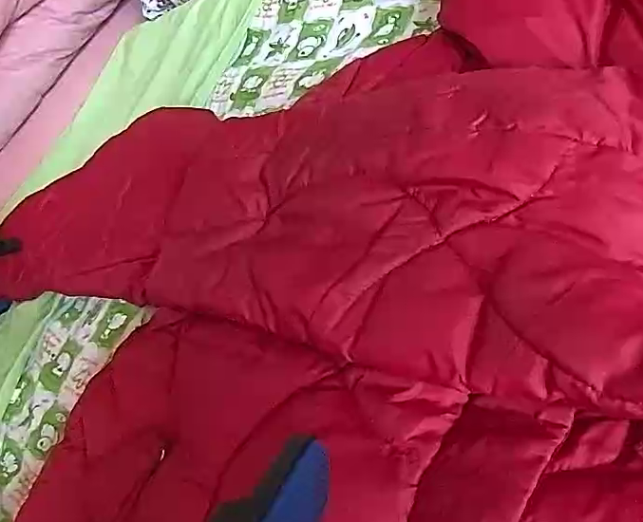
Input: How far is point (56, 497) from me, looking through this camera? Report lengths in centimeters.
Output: 28.3 cm.
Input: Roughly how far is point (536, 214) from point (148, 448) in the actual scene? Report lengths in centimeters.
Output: 20.8 cm.
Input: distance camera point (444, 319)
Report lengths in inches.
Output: 7.8 in.
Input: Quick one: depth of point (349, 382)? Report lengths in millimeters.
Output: 225 mm.
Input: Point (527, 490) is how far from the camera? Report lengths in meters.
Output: 0.162 m.
